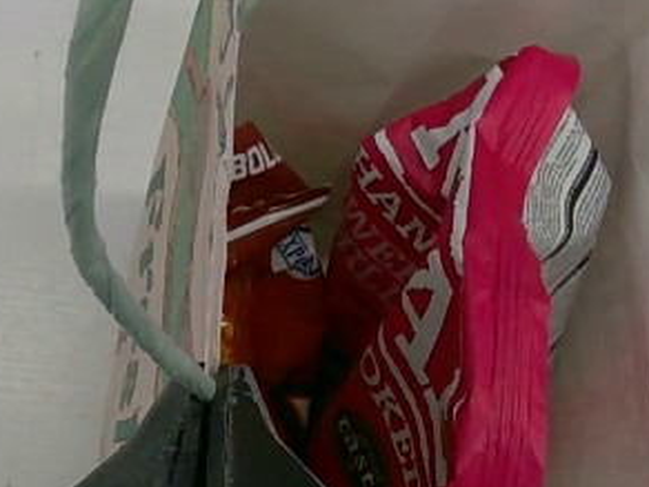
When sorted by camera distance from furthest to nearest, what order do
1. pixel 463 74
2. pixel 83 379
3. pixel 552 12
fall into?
pixel 83 379 > pixel 463 74 > pixel 552 12

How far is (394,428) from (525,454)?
0.168 ft

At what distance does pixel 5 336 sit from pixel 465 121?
0.816 ft

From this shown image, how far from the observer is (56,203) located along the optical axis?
39.8 centimetres

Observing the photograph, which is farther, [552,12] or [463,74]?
[463,74]

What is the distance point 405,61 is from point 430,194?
1.84 inches

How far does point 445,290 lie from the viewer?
7.77 inches

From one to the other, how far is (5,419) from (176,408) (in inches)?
10.93

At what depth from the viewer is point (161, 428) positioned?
115 mm

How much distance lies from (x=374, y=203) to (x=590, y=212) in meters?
0.06

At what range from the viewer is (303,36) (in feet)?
0.82

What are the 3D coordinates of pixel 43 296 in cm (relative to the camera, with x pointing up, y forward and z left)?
(-2.4, 38.7, 12.8)

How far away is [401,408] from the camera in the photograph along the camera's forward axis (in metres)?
0.22

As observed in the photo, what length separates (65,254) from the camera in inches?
15.50

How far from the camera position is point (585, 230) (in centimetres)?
23.4

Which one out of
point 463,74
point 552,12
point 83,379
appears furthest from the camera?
point 83,379

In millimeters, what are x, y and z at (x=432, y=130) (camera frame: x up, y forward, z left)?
(30, 232, -28)

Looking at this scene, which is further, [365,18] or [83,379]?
[83,379]

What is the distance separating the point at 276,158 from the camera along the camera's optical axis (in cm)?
25.2

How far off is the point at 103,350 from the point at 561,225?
23.3cm

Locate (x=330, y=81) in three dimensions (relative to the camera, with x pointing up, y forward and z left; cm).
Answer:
(5.0, 26.6, -0.1)

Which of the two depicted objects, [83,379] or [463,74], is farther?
[83,379]

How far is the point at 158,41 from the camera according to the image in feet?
1.41
